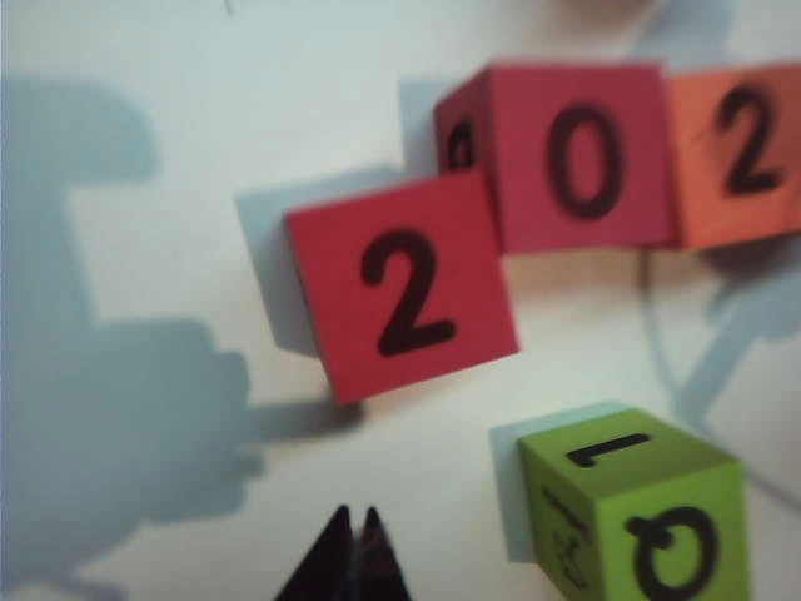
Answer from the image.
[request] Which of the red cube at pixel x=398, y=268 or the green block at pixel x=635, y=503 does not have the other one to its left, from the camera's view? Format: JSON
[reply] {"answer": "the red cube"}
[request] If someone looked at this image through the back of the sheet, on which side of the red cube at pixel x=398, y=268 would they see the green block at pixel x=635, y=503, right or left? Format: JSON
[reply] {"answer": "left"}
